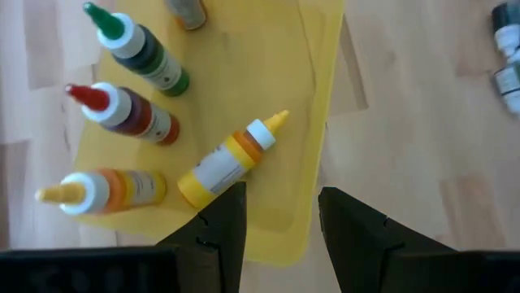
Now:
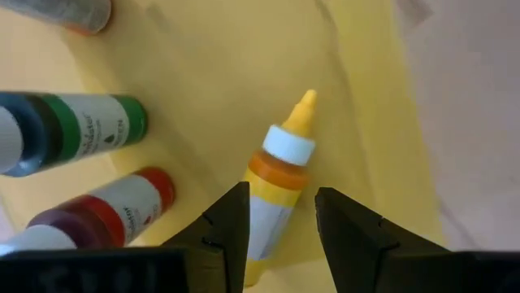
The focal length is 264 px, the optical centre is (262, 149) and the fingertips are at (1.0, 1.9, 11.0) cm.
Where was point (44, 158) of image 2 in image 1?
[137, 64]
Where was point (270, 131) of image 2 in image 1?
[254, 121]
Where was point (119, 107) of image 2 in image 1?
[179, 70]
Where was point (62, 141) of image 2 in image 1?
[151, 63]
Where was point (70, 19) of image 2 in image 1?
[182, 16]
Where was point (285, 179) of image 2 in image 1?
[252, 151]
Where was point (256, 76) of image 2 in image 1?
[261, 91]
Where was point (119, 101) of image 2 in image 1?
[181, 68]
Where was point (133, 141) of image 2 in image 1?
[172, 93]
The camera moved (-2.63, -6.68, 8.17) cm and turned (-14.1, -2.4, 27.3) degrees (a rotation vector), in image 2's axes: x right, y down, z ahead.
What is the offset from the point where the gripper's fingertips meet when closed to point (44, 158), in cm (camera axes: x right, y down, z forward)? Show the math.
In image 1: (137, 64)
Lens distortion: small
With the camera's turn undone = (137, 64) rotated by (14.1, 2.4, -27.3) degrees = (98, 63)
Disparity in y = 63 - 158 = -95 px
Pixels from centre = 63 - 149 = -86 px
Depth = (focal length · move down - pixels from centre · move ahead) / disparity = (264 · (-6.68) - (-86) · 8.17) / (-95) = (-1763.52 - (-702.62)) / (-95) = -1060.9 / (-95) = 11.2 cm
Right of the camera ≈ -9.4 cm
Down from the camera ≈ 0.4 cm
From the fingertips = (right, down, depth) - fingertips = (-9.4, 0.4, 11.2) - (1.0, 1.9, 11.0) = (-10.4, -1.5, 0.2) cm
If I closed now, would that point be between the fingertips? no
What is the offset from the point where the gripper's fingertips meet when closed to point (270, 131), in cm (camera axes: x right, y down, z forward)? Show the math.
In image 1: (254, 121)
Lens distortion: small
With the camera's turn undone = (254, 121) rotated by (14.1, 2.4, -27.3) degrees = (236, 59)
Disparity in y = 59 - 131 = -72 px
Pixels from centre = 59 - 149 = -90 px
Depth = (focal length · move down - pixels from centre · move ahead) / disparity = (264 · (-6.68) - (-90) · 8.17) / (-72) = (-1763.52 - (-735.3)) / (-72) = -1028.22 / (-72) = 14.3 cm
Right of the camera = (x - centre x) · depth / focal length = (270 - 262) · 14.3 / 264 = 0.4 cm
Down from the camera = (y - centre y) · depth / focal length = (131 - 149) · 14.3 / 264 = -1.0 cm
From the fingertips = (right, down, depth) - fingertips = (0.4, -1.0, 14.3) - (1.0, 1.9, 11.0) = (-0.6, -2.9, 3.3) cm
If I closed now, would that point be between the fingertips? no
